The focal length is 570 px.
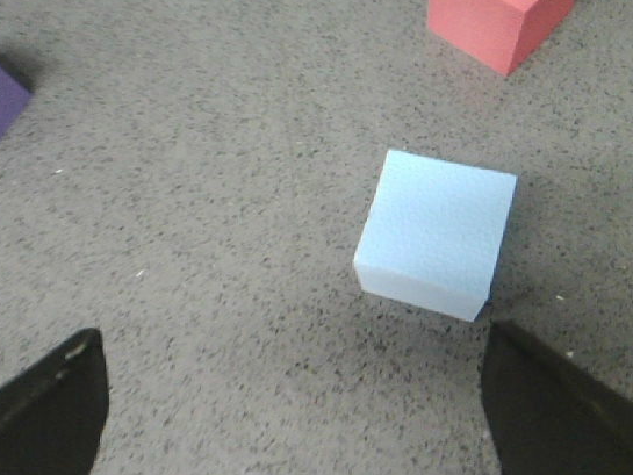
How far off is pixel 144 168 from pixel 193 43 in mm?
96

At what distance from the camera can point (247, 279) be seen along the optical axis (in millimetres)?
329

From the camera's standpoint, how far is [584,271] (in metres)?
0.305

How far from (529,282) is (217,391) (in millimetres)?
175

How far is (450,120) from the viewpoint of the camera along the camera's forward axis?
13.44 inches

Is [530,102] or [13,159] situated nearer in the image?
[530,102]

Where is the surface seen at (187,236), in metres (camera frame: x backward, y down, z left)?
(-0.342, -0.001, 0.078)

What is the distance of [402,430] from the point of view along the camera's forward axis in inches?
11.56

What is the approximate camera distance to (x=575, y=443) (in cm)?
8.7

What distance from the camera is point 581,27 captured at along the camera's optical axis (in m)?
0.348

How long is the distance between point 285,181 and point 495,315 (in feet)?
0.459

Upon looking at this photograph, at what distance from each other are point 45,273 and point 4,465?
11.65 inches

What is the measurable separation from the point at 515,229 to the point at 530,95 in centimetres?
8.4

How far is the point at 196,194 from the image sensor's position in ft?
1.149

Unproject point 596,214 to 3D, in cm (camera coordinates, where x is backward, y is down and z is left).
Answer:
(-31.3, -1.3, -14.9)

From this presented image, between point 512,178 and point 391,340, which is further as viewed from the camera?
point 391,340

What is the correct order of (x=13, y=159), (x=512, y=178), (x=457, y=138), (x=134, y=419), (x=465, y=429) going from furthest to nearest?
(x=13, y=159) > (x=457, y=138) > (x=134, y=419) > (x=465, y=429) > (x=512, y=178)

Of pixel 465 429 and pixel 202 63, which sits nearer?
pixel 465 429

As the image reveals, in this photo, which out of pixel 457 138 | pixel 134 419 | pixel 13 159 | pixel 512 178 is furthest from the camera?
pixel 13 159

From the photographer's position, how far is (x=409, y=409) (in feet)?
0.972

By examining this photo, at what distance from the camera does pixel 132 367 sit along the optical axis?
322mm

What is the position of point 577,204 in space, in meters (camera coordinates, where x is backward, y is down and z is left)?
(-0.316, -0.018, -0.141)

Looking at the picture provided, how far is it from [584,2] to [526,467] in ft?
1.102
